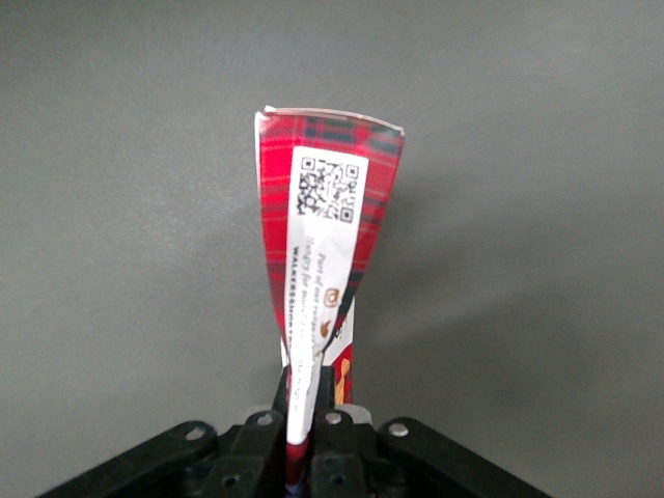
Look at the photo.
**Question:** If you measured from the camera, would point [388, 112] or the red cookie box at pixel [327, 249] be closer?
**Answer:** Going with the red cookie box at pixel [327, 249].

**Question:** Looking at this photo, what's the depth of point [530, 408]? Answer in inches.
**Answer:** The depth is 9.7 in.

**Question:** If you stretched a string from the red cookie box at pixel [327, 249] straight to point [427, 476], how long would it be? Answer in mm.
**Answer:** About 65 mm, straight-line.

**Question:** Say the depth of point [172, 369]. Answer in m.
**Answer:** 0.245 m, roughly.

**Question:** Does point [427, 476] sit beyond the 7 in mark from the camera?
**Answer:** no

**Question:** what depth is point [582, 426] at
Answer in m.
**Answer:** That's 0.248 m.

